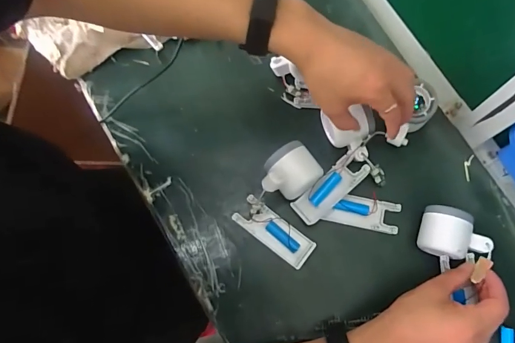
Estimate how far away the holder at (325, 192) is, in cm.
46.3
